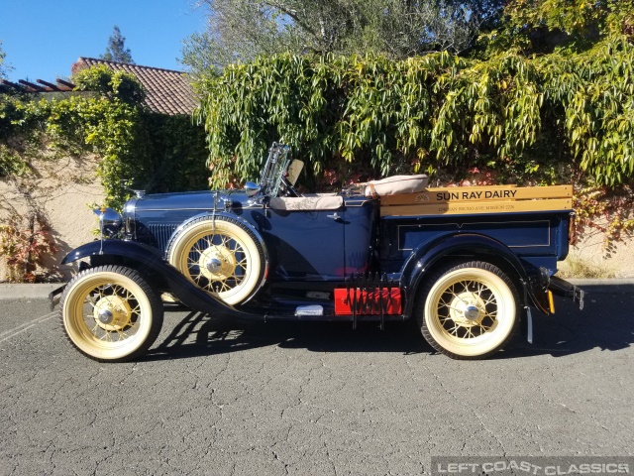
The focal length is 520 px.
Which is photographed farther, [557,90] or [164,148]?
[164,148]

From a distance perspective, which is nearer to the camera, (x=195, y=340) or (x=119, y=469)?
(x=119, y=469)

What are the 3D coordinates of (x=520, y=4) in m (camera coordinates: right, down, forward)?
(3.75, -4.30, 9.59)

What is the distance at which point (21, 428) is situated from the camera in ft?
10.7

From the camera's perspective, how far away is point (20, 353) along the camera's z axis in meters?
4.59

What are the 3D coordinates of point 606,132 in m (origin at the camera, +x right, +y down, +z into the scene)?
(3.80, -1.38, 6.82)

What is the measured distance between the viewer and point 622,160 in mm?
6719

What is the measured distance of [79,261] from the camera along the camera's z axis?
14.9 feet

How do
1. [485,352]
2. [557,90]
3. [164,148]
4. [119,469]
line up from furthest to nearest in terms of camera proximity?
[164,148] → [557,90] → [485,352] → [119,469]

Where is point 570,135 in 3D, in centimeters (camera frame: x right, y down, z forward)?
(339, -137, 696)

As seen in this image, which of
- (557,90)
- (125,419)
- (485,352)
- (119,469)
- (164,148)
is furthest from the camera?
(164,148)

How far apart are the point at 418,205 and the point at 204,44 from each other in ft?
30.8

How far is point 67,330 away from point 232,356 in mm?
1343

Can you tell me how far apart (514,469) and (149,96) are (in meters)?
18.9

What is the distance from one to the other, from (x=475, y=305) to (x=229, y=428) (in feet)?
7.30

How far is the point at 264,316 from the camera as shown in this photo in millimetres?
4332

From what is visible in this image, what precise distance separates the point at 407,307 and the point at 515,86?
4.08m

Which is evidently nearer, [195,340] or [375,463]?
[375,463]

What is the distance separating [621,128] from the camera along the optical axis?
6.64 m

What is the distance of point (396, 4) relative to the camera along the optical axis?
381 inches

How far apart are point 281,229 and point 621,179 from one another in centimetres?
511

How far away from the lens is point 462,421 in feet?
10.9

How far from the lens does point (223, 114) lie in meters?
7.05
